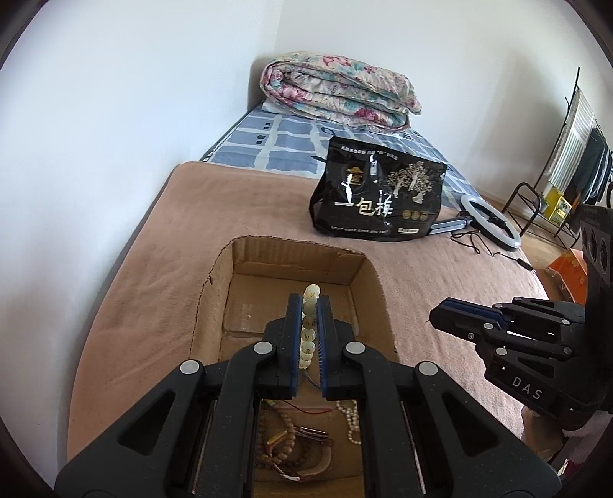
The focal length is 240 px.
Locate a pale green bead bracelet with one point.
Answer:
(310, 325)

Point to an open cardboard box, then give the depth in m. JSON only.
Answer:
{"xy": [294, 244], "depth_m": 0.266}

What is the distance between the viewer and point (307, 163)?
58.6 centimetres

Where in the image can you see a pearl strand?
[351,421]

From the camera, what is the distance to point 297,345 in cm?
8.4

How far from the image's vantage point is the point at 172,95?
32.2 cm

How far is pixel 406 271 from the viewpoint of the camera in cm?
35.7

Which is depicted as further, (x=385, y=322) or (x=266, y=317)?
(x=266, y=317)

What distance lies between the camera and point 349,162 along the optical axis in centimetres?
33.2

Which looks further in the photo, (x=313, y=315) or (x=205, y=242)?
(x=205, y=242)

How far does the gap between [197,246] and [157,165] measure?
0.610ft

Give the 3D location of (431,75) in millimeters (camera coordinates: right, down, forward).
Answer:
(831, -1109, 1121)

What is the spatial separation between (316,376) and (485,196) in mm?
2301

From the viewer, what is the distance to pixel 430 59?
104.5cm

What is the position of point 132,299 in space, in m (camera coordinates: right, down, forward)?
(-0.212, 0.071, 0.223)

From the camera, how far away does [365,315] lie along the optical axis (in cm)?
25.6

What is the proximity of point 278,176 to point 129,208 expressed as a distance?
296 millimetres

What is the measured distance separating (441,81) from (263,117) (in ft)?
4.18

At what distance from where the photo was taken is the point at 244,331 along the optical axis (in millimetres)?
231

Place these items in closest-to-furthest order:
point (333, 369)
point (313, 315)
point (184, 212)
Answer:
point (333, 369) < point (313, 315) < point (184, 212)
